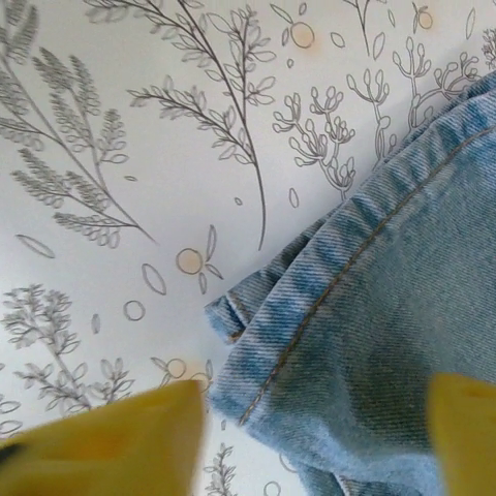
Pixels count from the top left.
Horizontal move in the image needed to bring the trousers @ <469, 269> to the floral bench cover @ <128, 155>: left.
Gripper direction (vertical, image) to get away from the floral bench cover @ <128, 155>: down.
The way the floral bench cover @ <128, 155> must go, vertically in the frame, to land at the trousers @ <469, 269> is down.
